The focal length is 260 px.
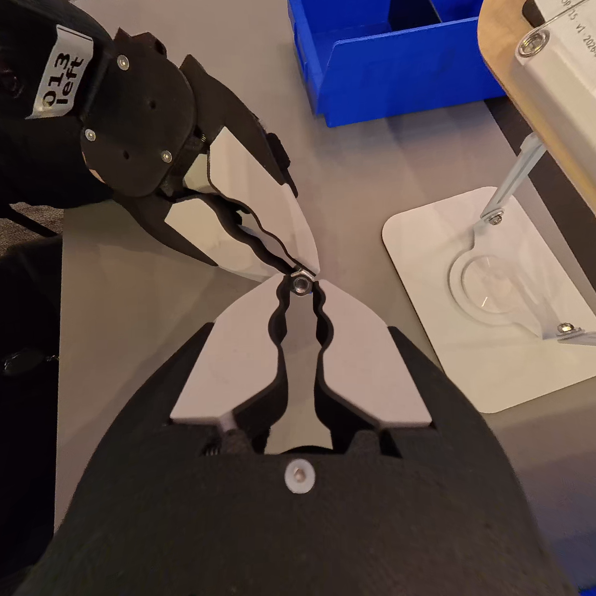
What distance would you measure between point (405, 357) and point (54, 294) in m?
0.47

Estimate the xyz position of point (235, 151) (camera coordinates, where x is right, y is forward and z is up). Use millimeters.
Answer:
(-33, 134, 77)

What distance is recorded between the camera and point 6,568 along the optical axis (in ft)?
0.75

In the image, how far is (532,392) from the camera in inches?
9.60

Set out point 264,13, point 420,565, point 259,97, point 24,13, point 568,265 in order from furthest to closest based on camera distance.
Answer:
1. point 264,13
2. point 259,97
3. point 568,265
4. point 24,13
5. point 420,565

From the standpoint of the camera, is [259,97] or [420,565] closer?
[420,565]

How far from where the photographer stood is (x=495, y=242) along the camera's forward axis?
28.4 centimetres

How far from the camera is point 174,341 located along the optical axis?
0.27 meters

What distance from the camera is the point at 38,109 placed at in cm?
10.7

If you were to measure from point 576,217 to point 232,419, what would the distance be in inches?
16.98

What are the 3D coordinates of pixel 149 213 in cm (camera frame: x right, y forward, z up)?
(-8.9, 15.4, 5.1)

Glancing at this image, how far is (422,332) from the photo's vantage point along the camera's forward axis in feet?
0.88

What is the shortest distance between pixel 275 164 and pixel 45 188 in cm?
31.4

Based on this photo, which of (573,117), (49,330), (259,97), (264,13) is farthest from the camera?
(264,13)

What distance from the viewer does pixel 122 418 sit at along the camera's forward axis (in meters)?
0.07

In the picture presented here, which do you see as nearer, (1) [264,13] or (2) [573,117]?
(2) [573,117]

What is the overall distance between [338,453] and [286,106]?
435mm

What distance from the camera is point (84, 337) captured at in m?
0.28

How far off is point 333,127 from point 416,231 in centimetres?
18.4

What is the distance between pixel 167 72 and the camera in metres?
0.12

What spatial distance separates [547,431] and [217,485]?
0.32 m

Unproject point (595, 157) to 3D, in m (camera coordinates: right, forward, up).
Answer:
(0.138, 0.117, 0.065)

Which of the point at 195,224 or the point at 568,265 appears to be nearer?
the point at 195,224
